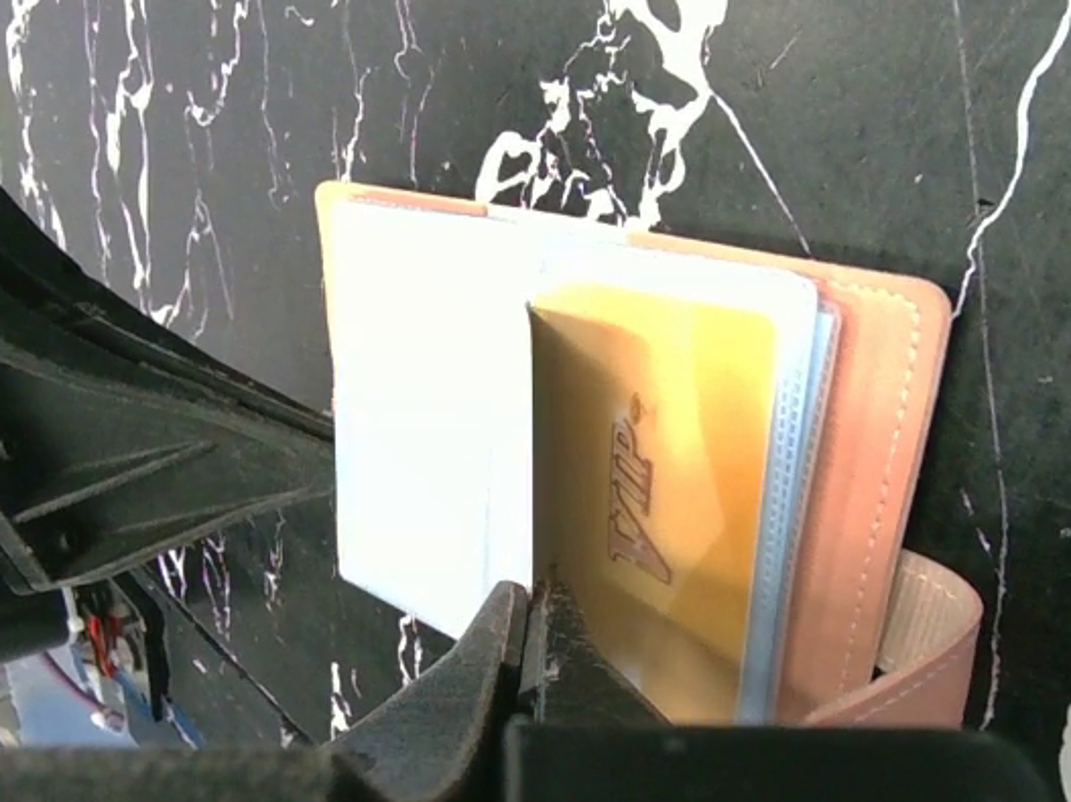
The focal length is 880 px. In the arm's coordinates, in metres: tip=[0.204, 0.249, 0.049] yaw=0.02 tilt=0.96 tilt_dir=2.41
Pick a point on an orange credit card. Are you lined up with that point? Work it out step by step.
Orange credit card: pixel (669, 488)
Going straight down, the gripper lands at: (612, 570)
Gap right in the image ≈ 0.012 m
Gap up in the image ≈ 0.019 m
Image right, in the arm's axes = (cos(yaw), sin(yaw)) = (cos(0.02), sin(0.02)) = (1.000, 0.020)
Image up, in the arm's axes = (-sin(yaw), cos(yaw)) = (-0.020, 1.000)
Move = gap right × image right + gap up × image up = 0.012 × (1.000, 0.020) + 0.019 × (-0.020, 1.000) = (0.012, 0.019) m
Target = tip + move = (0.204, 0.249) + (0.012, 0.019) = (0.216, 0.268) m
Length of the move = √(0.012² + 0.019²) = 0.022 m
Lined up (within 0.02 m)? 0.022 ≥ 0.02, so no
